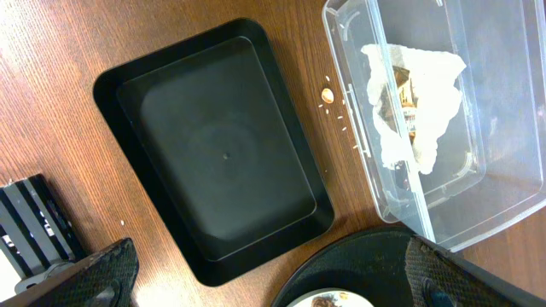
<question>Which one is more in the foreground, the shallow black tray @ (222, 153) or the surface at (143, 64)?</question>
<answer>surface at (143, 64)</answer>
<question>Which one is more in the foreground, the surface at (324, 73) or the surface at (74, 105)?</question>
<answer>surface at (74, 105)</answer>
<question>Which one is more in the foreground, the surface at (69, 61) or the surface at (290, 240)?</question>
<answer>surface at (69, 61)</answer>
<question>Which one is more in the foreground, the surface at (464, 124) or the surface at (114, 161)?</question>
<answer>surface at (114, 161)</answer>
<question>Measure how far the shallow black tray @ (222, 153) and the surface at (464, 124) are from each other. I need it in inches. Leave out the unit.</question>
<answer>14.2</answer>
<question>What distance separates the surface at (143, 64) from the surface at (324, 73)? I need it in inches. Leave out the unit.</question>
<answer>8.4</answer>
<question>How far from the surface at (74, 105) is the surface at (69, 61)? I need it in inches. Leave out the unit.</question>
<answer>1.8</answer>
